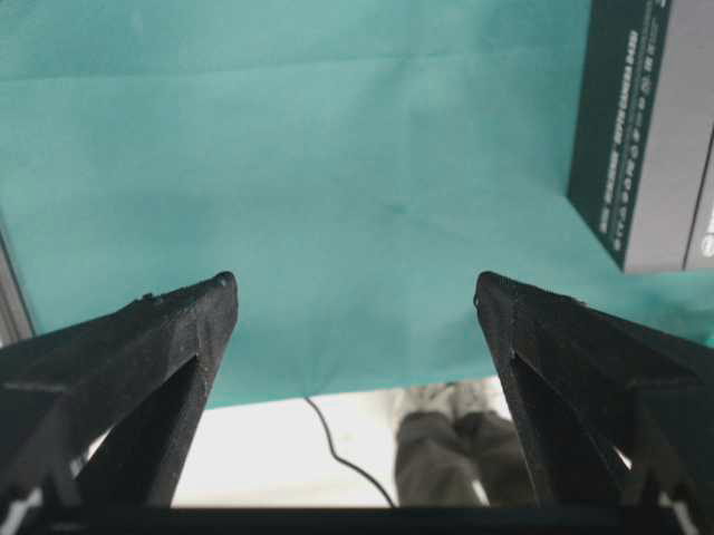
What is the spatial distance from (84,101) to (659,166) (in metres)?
0.296

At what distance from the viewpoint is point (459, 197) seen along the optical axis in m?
0.432

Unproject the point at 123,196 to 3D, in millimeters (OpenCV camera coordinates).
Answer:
(-129, -38, 411)

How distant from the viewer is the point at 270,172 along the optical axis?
0.412 m

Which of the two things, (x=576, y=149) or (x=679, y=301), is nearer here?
(x=576, y=149)

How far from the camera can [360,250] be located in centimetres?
44.3

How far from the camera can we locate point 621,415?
0.315 ft

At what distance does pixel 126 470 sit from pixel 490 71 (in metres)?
0.329

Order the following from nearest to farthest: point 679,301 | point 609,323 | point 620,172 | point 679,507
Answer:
point 679,507 → point 609,323 → point 620,172 → point 679,301

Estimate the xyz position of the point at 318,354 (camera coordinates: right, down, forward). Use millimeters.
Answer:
(-18, 62, 477)

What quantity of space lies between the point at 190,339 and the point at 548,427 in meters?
0.070

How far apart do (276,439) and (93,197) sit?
0.881m

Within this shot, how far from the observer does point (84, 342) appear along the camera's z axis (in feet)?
0.383

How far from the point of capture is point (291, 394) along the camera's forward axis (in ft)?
1.608

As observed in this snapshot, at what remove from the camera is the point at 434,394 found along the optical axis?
4.515ft

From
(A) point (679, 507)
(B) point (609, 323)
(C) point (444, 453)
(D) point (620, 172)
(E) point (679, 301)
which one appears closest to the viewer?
(A) point (679, 507)

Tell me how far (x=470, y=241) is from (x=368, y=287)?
7.0cm

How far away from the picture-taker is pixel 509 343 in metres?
0.147

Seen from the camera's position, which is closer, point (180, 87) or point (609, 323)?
point (609, 323)

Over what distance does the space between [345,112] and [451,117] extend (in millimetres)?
61

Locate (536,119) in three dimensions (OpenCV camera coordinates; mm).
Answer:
(111, -83, 413)

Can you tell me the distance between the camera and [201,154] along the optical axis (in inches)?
15.83

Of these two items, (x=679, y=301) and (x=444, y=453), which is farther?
(x=444, y=453)
